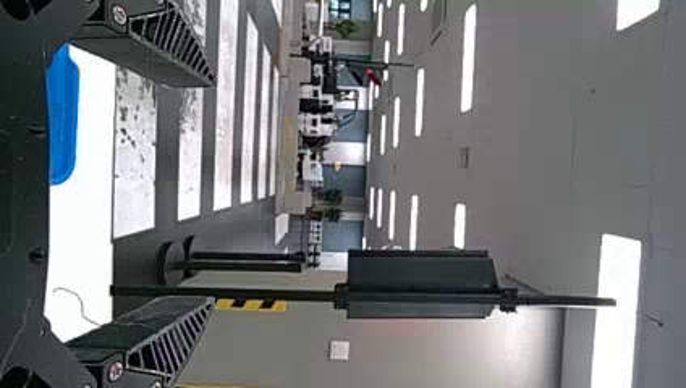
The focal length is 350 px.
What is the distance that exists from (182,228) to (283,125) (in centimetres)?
463.9

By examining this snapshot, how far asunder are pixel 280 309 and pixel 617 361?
6.428 ft

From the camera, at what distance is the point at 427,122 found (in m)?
5.840

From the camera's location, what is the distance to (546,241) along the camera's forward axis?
2623 millimetres

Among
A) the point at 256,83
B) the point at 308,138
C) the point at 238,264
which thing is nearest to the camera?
the point at 238,264

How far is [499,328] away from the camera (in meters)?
2.335

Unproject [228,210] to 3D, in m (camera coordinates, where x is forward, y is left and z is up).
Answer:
(3.568, 1.170, -0.194)

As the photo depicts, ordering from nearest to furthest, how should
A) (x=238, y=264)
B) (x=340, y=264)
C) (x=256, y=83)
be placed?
(x=238, y=264) → (x=256, y=83) → (x=340, y=264)

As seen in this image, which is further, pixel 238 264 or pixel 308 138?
pixel 308 138

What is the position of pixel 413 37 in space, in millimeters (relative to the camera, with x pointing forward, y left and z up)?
(7064, -1408, 3126)

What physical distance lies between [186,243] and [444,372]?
2005 mm

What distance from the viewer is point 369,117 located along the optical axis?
12914 mm

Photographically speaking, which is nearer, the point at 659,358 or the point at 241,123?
the point at 659,358

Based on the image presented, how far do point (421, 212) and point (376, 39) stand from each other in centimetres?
795.6

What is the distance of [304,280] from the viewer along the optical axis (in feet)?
8.113

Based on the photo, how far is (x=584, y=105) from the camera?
88.49 inches

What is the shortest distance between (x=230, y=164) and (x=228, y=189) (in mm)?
272

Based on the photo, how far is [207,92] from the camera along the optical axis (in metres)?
2.880

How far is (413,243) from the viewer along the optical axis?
6596 mm

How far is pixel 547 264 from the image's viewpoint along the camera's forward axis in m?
2.585

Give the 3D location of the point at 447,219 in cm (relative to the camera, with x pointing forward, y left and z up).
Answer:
(481.8, -142.4, -37.3)

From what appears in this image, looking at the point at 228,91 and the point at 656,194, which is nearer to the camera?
the point at 656,194

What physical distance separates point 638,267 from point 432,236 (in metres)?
3.590
